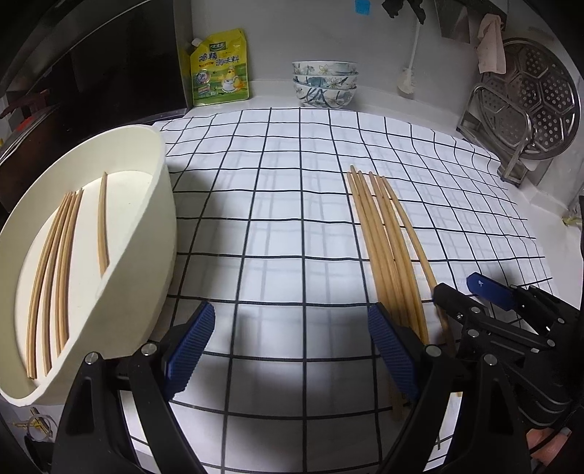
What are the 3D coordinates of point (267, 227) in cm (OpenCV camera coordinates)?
(-2.1, -1.5, 19.2)

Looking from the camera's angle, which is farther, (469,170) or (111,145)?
(469,170)

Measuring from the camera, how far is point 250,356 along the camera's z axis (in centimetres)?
12.9

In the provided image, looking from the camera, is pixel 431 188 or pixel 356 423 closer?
pixel 356 423

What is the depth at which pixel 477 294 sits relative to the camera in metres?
0.148

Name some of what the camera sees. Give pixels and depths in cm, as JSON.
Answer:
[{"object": "cream tray", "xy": [161, 204], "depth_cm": 11.5}, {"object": "tub", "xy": [138, 233], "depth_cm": 8.9}]

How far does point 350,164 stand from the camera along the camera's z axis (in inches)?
10.08

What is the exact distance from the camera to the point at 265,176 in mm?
234

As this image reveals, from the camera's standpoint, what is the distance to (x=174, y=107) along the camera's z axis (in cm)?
36.3

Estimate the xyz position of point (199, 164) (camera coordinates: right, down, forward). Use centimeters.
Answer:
(-11.4, -9.9, 24.8)

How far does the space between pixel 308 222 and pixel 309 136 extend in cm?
16.2

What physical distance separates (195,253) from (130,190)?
11.1cm

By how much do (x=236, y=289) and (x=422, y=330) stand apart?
142mm

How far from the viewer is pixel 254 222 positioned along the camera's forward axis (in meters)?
0.196

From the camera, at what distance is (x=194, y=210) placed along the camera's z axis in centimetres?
20.2

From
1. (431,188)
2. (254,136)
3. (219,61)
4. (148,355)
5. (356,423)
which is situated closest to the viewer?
(148,355)

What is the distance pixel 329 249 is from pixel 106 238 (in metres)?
0.199

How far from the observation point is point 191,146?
10.75 inches
